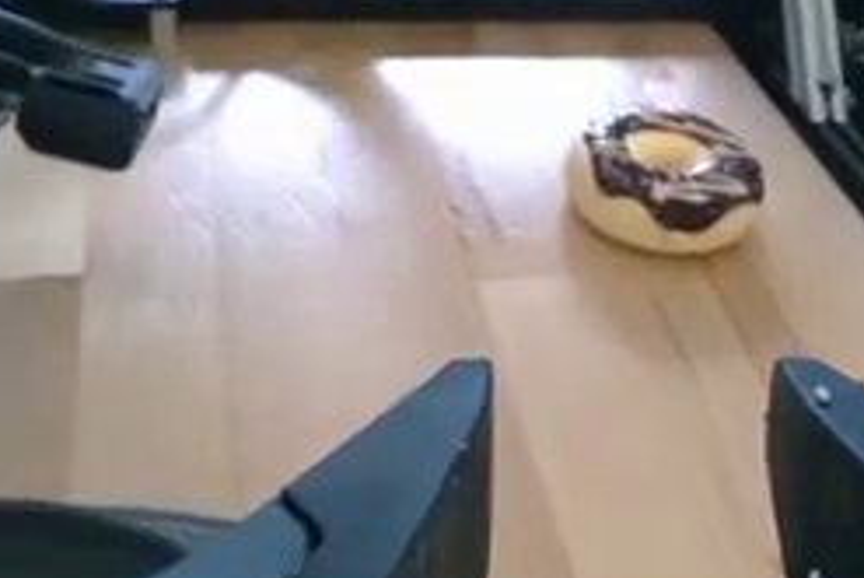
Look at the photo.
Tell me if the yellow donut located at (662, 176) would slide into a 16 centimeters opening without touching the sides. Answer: yes
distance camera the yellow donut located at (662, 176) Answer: around 18.4 inches
